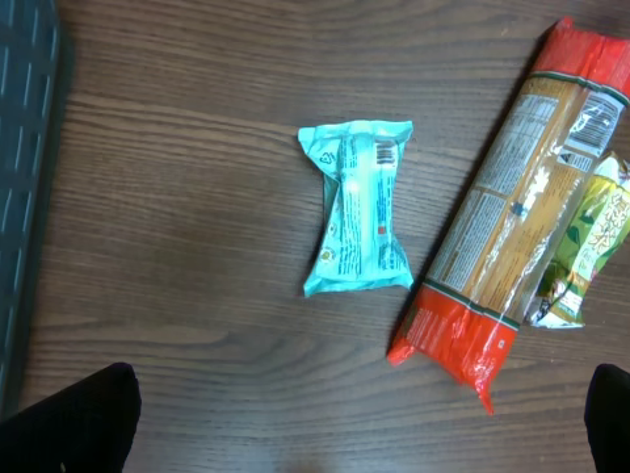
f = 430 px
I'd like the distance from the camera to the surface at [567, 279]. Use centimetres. 29.2
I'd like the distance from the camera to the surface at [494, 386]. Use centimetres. 33.9
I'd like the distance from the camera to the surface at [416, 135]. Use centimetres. 33.4
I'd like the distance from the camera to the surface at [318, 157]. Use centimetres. 30.8
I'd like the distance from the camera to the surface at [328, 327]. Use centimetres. 33.5
